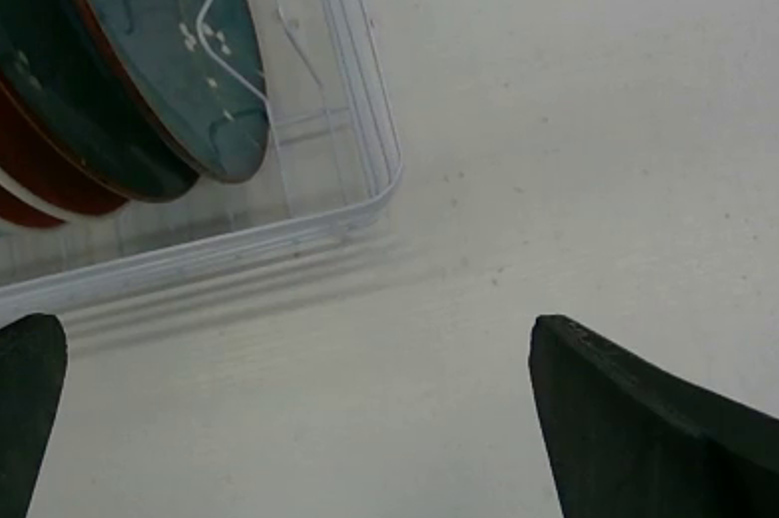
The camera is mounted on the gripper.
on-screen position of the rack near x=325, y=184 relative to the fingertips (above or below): above
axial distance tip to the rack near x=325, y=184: 20 cm
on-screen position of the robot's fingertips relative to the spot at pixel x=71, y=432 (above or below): above
